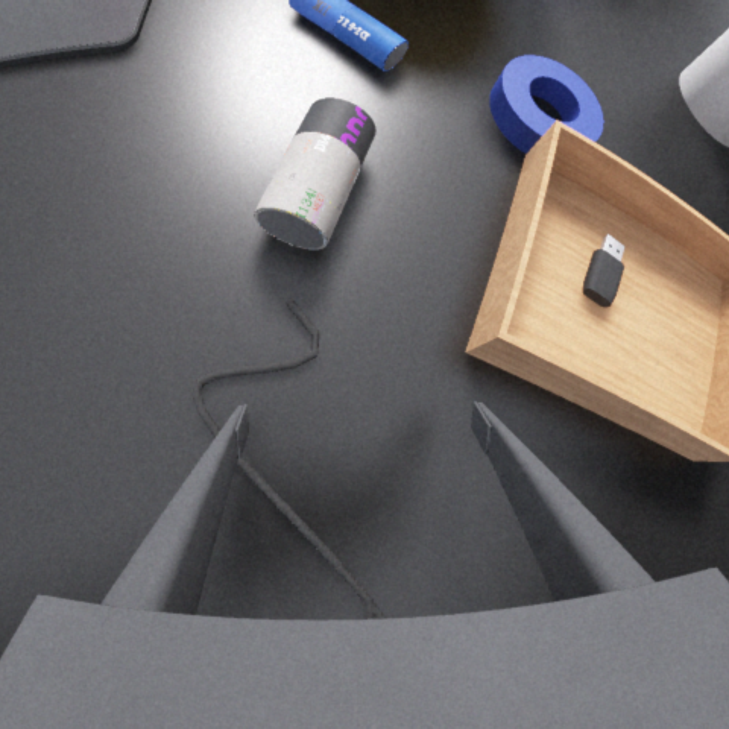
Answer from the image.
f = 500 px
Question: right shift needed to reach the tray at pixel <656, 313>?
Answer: yes

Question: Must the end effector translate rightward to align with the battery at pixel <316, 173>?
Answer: no

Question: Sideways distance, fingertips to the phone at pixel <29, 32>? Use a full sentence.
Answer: The left/right displacement of the phone at pixel <29, 32> relative to the tool tip is 18.9 centimetres left.

